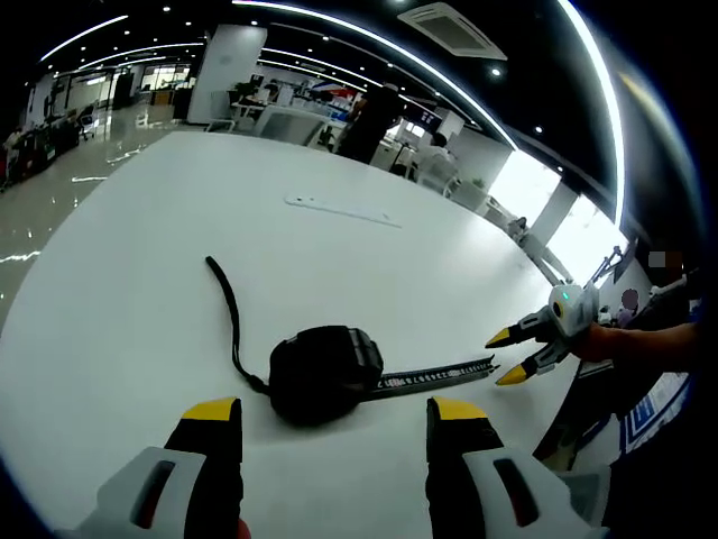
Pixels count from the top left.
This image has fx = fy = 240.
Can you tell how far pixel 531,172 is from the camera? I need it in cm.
About 352.2 cm
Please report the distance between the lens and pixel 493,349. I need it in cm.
About 34.4 cm
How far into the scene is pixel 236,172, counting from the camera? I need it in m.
About 0.481 m
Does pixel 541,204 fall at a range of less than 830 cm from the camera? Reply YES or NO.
YES
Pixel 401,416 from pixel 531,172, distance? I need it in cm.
About 577.3 cm
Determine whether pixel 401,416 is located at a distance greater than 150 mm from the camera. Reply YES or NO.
YES
